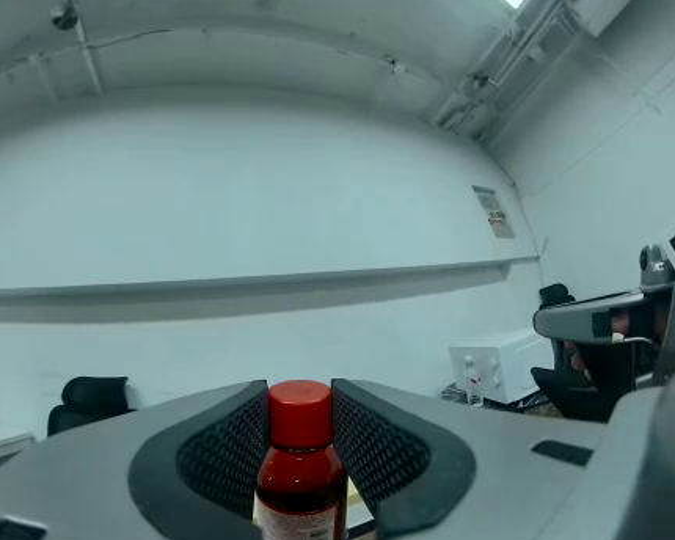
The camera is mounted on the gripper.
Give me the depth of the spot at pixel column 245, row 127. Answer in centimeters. Roughly 136.5cm.
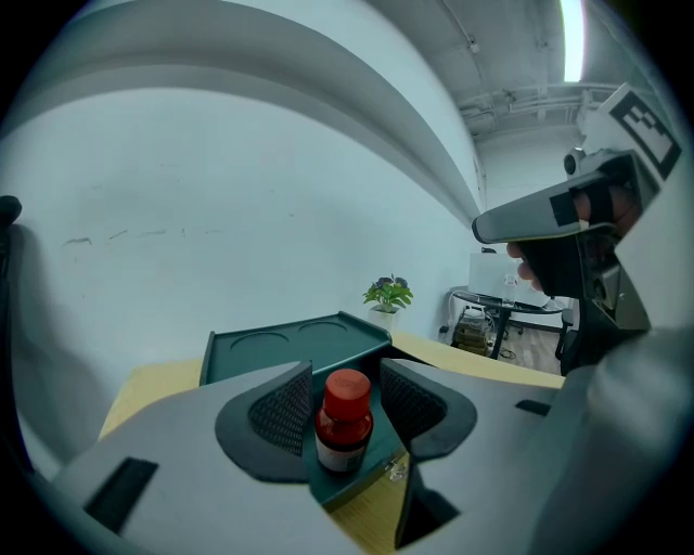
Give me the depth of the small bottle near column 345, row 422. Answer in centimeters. Roughly 8.0cm.
